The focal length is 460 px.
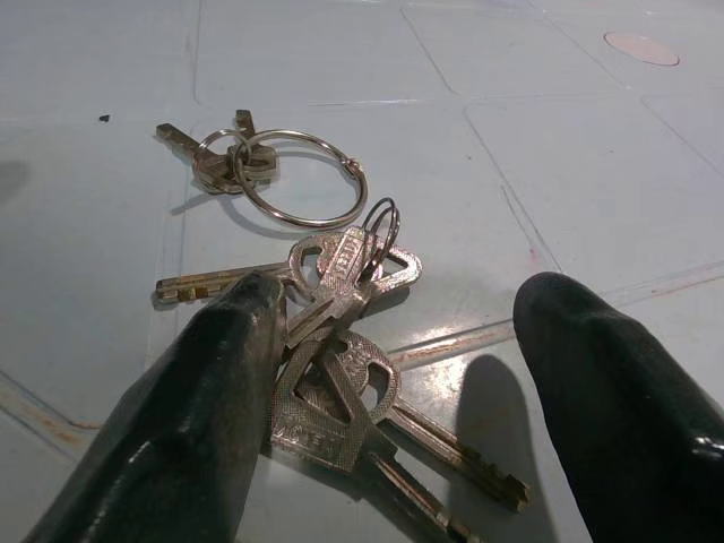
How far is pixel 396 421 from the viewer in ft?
0.325

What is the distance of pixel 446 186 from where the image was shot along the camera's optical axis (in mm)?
157

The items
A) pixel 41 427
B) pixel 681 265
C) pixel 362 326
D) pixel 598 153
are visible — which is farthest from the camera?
pixel 598 153

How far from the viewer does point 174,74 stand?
0.179 meters

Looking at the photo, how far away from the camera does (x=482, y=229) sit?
14.5 centimetres

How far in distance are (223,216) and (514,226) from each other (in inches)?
3.55

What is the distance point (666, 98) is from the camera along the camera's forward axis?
236 millimetres

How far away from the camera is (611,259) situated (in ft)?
0.477

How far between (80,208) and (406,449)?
10.8cm

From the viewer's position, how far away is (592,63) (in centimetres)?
25.1

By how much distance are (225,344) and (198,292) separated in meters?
0.051

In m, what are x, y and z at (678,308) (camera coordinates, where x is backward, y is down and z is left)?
(-0.137, 0.013, -0.094)

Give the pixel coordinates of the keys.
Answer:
(329, 341)

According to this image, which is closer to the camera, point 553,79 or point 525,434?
point 525,434

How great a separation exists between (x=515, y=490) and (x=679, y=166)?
0.553 ft

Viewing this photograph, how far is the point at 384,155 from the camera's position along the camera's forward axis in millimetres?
162

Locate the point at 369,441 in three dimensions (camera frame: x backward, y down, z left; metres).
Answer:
(-0.093, 0.036, -0.001)

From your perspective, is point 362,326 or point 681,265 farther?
point 681,265
